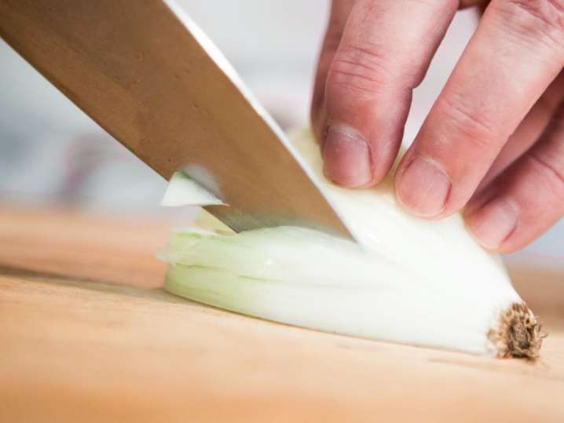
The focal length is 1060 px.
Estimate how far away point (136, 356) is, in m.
0.20
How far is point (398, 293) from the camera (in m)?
0.24
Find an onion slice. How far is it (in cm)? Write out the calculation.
Position in the image: (361, 275)
Endpoints: (170, 241), (534, 316)
Size in the image = sqrt((534 - 170)^2 + (316 - 241)^2) = 372 px
Physical size ≈ 8.5 cm
Distance from the camera = focal length * physical size / size in the image = 1060 * 8.5 / 372 = 24.2 cm
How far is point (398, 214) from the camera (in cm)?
25.1
